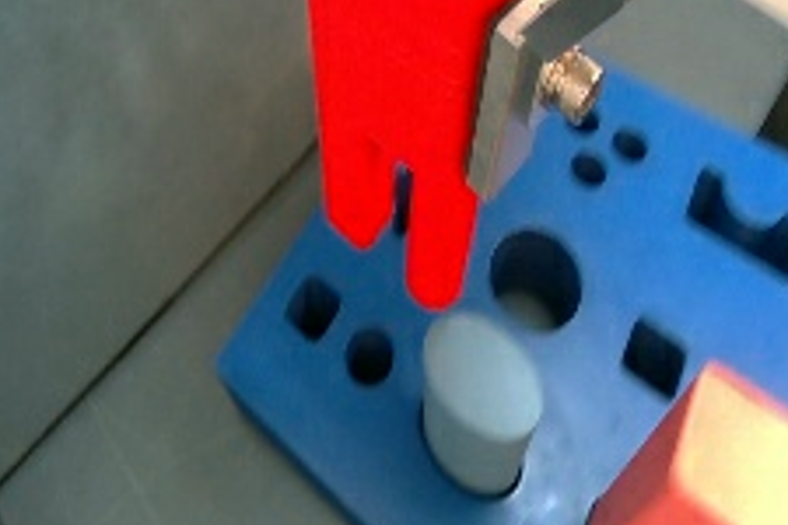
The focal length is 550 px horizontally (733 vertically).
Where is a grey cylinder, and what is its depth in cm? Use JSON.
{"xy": [485, 400], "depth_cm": 18.3}
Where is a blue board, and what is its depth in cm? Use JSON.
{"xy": [656, 239], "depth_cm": 26.2}
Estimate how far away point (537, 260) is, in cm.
28.4
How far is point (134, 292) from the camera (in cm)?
30.6
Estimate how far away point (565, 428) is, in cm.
22.6
